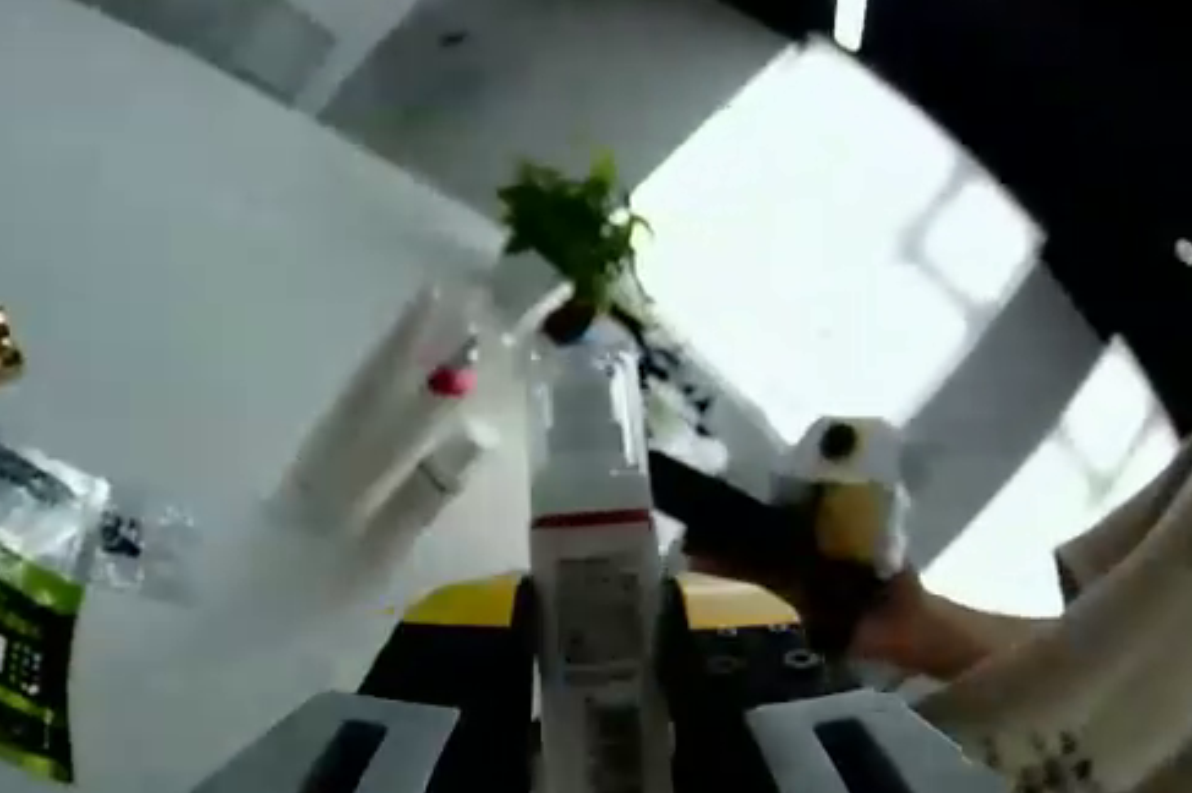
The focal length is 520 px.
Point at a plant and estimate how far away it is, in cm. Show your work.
Pixel: (576, 231)
Opposite edges: (513, 176), (634, 254)
Span in the image = √((634 − 513)² + (254 − 176)²) = 144 px
Actual span ≈ 31.4 cm
Distance = focal length × actual span ÷ span in the image = 520 × 31.4 ÷ 144 = 113.4 cm
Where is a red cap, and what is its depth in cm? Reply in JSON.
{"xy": [451, 383], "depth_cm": 31.0}
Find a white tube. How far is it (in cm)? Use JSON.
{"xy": [444, 473], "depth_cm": 29.6}
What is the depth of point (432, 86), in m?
2.825
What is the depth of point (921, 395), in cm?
204.1
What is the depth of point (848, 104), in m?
2.181
